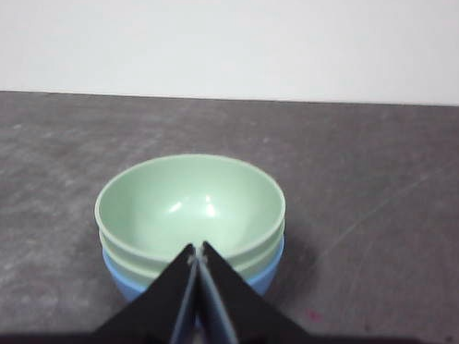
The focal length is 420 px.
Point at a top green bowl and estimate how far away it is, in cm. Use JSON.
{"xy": [189, 203], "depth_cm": 36.2}
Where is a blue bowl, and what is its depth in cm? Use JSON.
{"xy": [265, 272], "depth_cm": 27.6}
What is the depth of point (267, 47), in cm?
73.3
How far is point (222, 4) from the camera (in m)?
0.717
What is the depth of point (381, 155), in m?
0.542
